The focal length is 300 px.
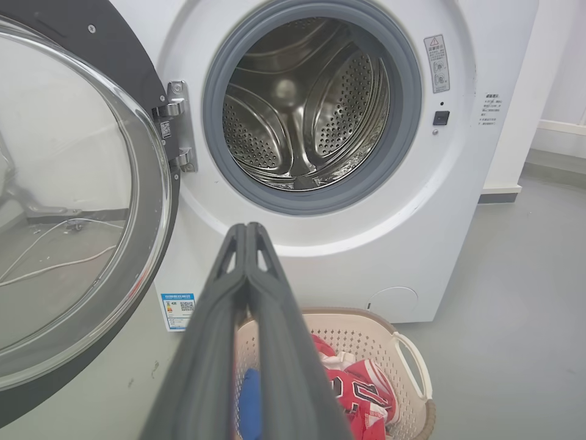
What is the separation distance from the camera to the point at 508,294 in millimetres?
847

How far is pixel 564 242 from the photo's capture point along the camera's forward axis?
3.488 ft

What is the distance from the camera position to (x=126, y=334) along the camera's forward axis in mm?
676

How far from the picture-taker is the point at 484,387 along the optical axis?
2.028ft

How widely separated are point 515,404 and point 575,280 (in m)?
0.52

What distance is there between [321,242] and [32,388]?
18.45 inches

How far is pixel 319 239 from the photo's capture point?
58.4 centimetres

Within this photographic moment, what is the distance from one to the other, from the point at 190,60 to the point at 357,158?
0.33 m

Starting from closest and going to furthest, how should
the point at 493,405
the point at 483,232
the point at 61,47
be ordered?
1. the point at 61,47
2. the point at 493,405
3. the point at 483,232

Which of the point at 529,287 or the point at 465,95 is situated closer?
the point at 465,95

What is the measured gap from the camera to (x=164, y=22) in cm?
36.7

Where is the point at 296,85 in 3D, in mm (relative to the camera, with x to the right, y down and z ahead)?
(8, -359, 791)

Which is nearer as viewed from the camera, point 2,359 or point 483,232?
point 2,359

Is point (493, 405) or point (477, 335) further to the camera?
point (477, 335)

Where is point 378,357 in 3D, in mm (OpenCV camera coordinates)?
(156, 255, 577)

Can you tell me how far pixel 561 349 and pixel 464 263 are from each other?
0.31 m

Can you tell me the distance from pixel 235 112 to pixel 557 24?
107.9cm

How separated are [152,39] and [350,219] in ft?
1.41

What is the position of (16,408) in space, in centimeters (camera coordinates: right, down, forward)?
(-29.3, 20.2, 27.9)

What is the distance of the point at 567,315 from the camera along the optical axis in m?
0.78

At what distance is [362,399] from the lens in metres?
0.49

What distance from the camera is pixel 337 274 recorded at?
2.011 feet

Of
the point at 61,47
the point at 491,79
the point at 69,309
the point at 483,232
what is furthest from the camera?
the point at 483,232
